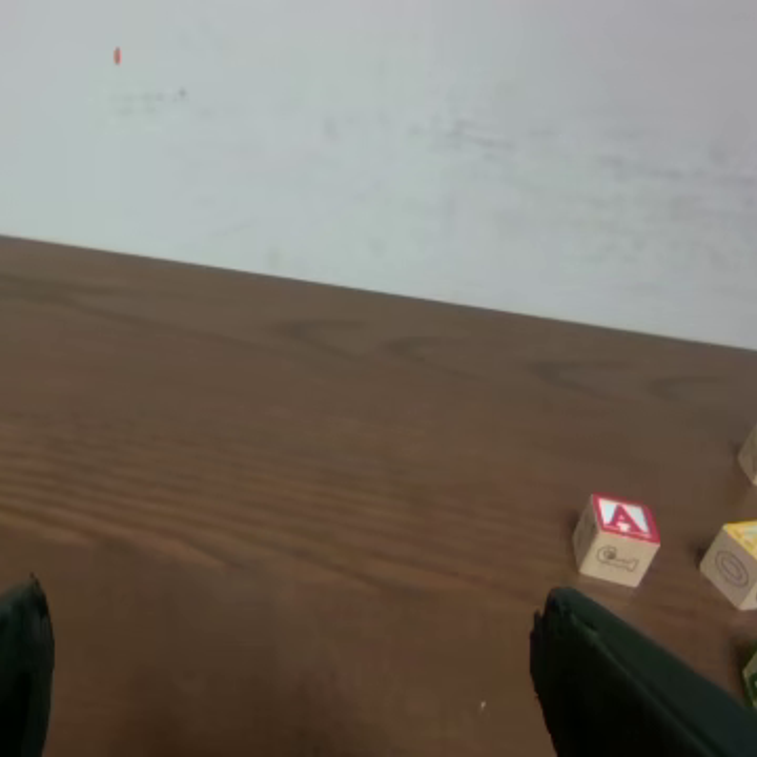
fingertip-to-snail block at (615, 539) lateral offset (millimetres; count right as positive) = 154
